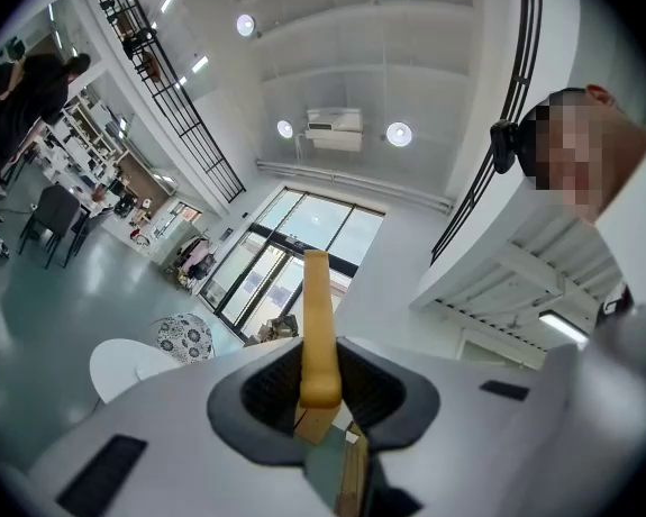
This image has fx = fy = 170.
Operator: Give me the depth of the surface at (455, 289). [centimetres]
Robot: 212 cm
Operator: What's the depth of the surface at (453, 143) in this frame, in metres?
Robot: 2.88 m
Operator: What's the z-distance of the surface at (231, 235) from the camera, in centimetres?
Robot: 449 cm
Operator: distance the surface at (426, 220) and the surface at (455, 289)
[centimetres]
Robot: 206 cm
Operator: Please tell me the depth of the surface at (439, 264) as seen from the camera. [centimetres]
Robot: 196 cm
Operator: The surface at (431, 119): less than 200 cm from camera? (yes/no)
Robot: no
